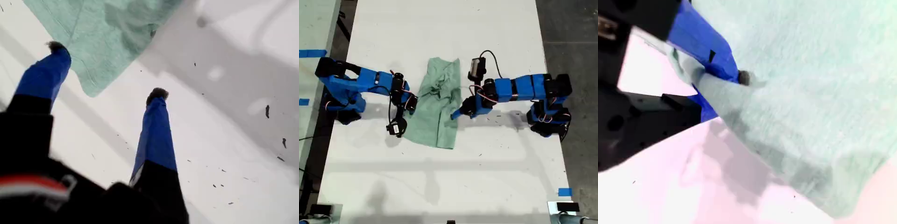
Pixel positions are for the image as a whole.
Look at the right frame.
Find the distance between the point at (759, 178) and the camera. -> 127 millimetres
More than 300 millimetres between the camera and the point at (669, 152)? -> No
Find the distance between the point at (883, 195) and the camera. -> 91 millimetres
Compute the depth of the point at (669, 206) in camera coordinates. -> 168 millimetres
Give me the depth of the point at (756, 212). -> 124 millimetres
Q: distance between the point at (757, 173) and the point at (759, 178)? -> 4 millimetres
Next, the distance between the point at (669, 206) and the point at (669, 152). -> 47 millimetres
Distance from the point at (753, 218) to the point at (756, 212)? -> 5 millimetres
